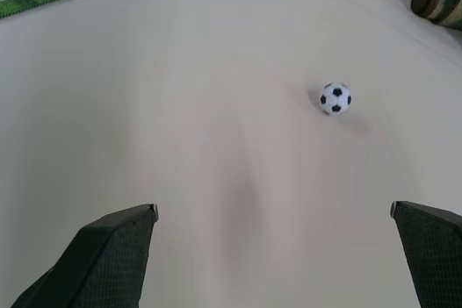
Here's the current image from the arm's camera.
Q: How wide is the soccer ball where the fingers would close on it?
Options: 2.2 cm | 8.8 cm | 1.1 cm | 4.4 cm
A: 2.2 cm
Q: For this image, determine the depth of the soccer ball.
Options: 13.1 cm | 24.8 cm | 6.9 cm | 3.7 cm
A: 24.8 cm
